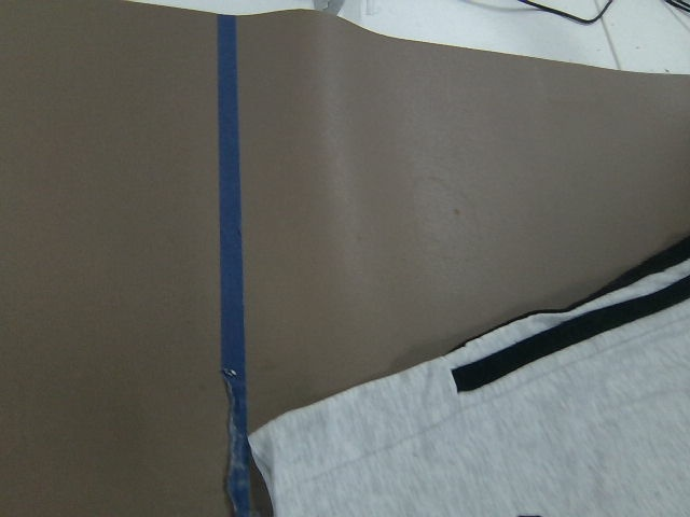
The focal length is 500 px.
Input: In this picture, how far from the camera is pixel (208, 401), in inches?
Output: 8.2 in
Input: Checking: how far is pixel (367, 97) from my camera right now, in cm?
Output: 28.7 cm
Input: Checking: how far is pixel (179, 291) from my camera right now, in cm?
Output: 22.0 cm
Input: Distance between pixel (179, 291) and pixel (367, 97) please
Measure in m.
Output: 0.152 m
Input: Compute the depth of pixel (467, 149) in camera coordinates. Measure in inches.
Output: 11.5 in
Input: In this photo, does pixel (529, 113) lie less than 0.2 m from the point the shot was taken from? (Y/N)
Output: N
